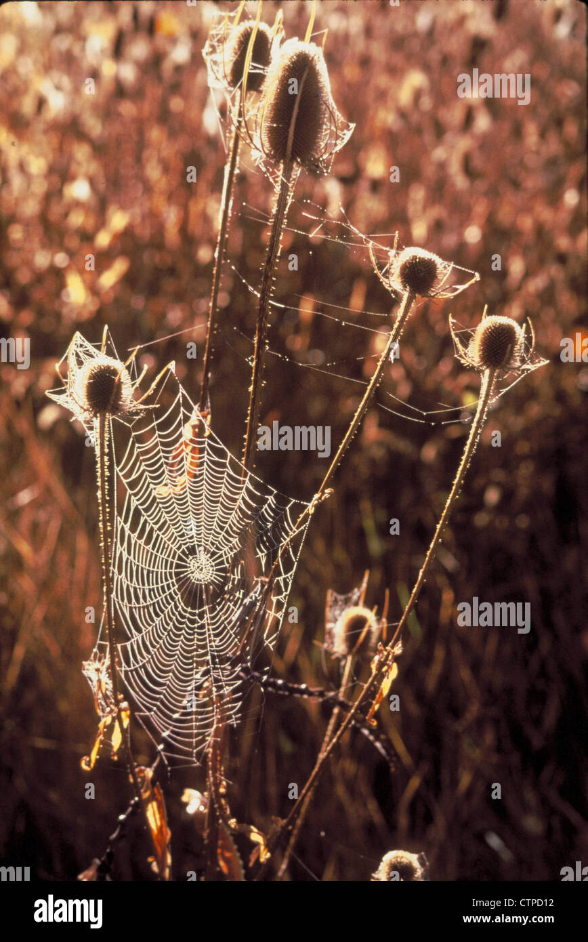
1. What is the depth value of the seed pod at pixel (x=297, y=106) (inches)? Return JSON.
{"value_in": 21.0}
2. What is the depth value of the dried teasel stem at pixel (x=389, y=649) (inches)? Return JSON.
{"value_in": 21.5}
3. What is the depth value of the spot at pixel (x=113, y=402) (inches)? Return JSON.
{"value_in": 21.9}
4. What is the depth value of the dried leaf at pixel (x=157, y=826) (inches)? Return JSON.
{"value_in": 22.8}
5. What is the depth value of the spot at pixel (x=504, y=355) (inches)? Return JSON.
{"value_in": 22.3}
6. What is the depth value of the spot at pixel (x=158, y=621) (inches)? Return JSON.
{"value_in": 31.0}
